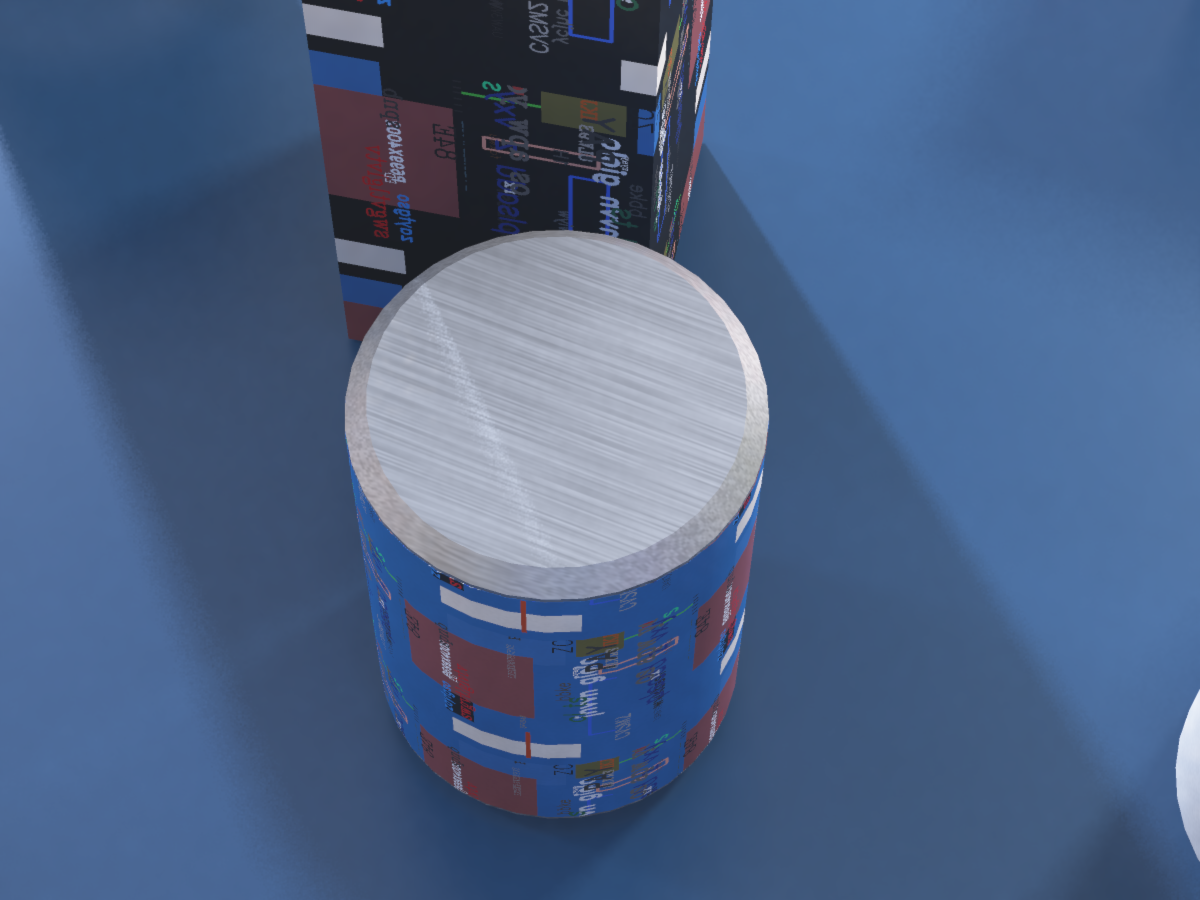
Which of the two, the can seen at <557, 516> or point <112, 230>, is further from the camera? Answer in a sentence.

Between point <112, 230> and the can seen at <557, 516>, the one that lies farther from the camera is point <112, 230>.

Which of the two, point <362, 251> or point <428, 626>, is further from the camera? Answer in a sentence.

Between point <428, 626> and point <362, 251>, the one that lies farther from the camera is point <362, 251>.

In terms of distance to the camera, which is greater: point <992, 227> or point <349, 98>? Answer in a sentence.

Comparing how far point <992, 227> and point <349, 98> are from the camera, the farther is point <992, 227>.

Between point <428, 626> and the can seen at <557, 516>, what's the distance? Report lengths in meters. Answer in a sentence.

Taking depth into account, point <428, 626> and the can seen at <557, 516> are 0.040 m apart.

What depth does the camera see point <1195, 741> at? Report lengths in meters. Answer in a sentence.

Measured from the camera, point <1195, 741> is 0.543 m away.

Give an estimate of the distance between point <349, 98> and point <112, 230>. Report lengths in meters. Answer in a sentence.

Going straight from point <349, 98> to point <112, 230> covers 0.115 m.

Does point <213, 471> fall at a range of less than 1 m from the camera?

Yep.

